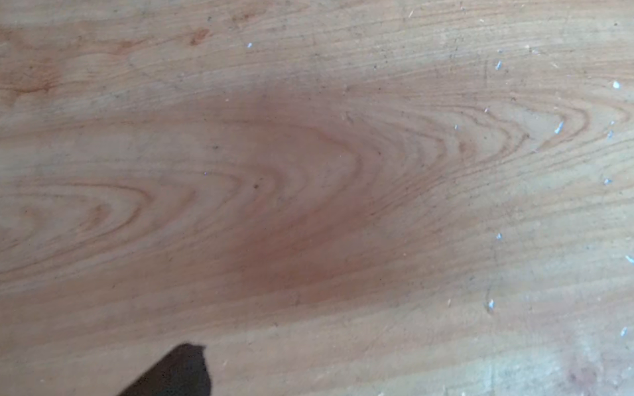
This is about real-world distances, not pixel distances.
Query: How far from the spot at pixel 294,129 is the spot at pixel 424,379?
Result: Around 10.6 cm.
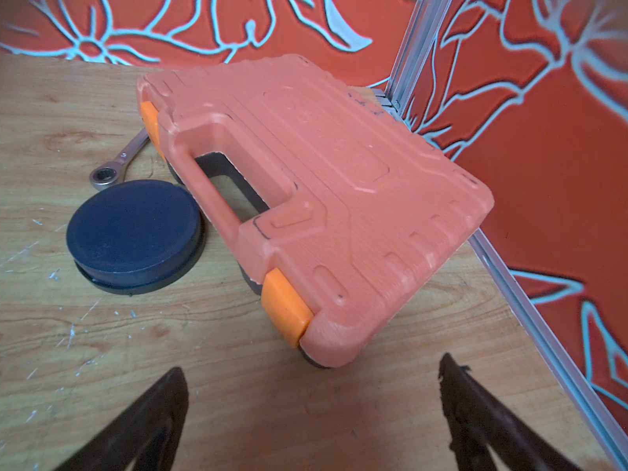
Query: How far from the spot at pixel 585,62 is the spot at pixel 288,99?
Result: Around 25.7 cm.
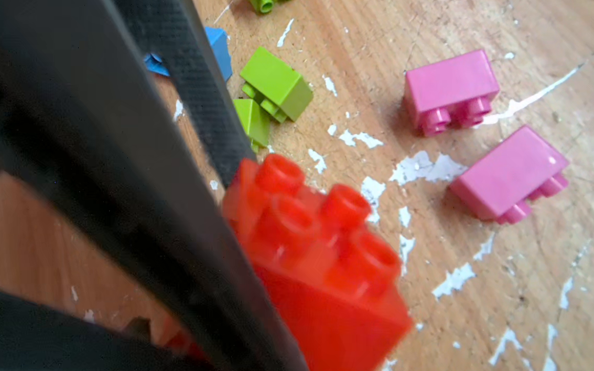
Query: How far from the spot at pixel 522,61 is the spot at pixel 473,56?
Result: Around 4.2 cm.
